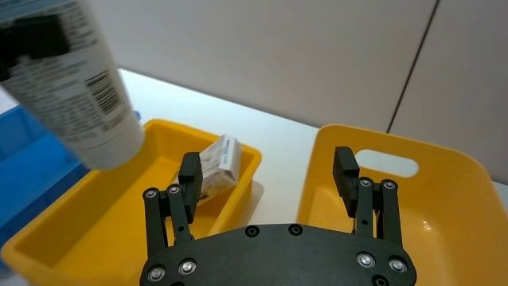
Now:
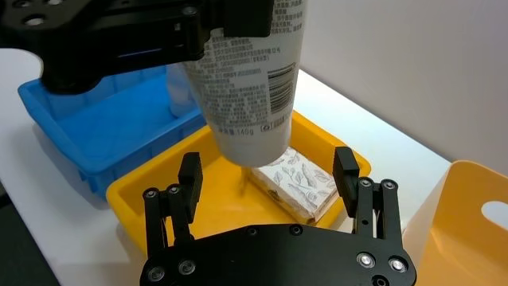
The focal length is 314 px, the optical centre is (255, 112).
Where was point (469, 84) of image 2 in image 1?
[320, 65]
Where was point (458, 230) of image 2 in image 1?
hidden
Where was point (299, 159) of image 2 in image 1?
hidden
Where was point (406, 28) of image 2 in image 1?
[261, 32]
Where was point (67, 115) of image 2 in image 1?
out of view
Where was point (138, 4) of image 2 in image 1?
moved
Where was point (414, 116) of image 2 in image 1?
[293, 103]
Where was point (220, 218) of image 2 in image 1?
[135, 241]
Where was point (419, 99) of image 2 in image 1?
[291, 87]
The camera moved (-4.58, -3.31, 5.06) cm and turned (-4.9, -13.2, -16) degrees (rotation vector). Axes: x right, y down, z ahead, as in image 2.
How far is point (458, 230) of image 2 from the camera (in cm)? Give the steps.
In image 1: hidden, so can't triangulate
Depth by eye ≈ 37.4 cm
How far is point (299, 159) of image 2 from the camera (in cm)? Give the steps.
In image 1: hidden, so can't triangulate
Depth by eye ≈ 36.5 cm
